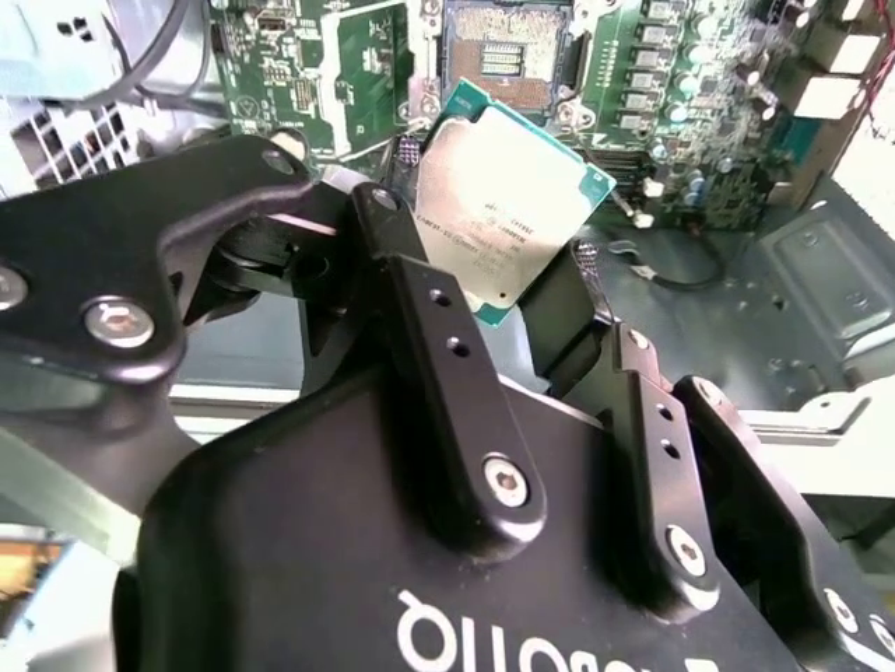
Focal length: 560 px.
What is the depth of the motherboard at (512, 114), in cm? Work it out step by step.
Physical size ≈ 30.9 cm
Edge pixels: (231, 114), (855, 114)
Apparent size = 855 − 231 = 624 px
Depth = focal length × physical size / apparent size = 560 × 30.9 / 624 = 27.7 cm
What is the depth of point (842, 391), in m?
0.214
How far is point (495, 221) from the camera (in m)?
0.147
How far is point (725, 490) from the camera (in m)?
0.111
